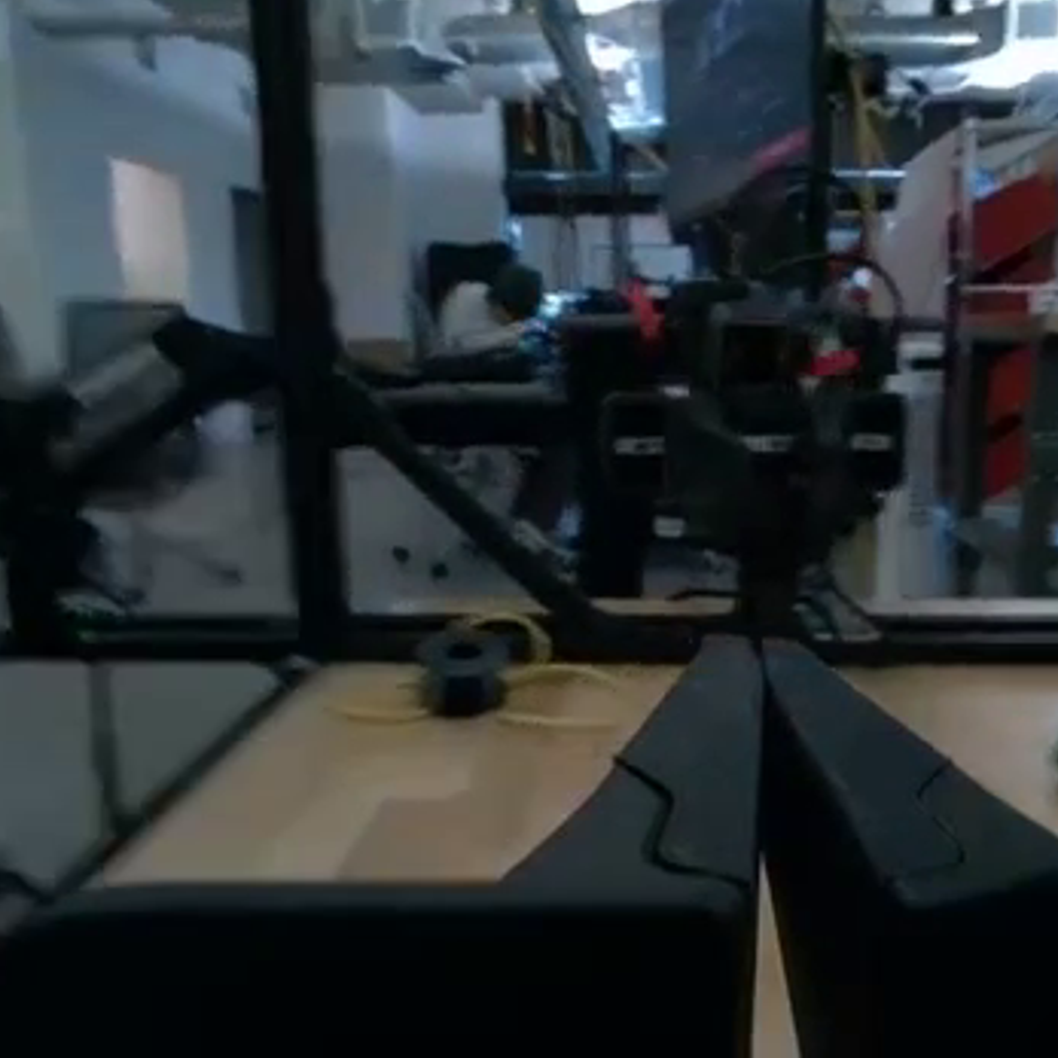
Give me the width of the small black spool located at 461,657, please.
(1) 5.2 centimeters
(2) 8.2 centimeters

1

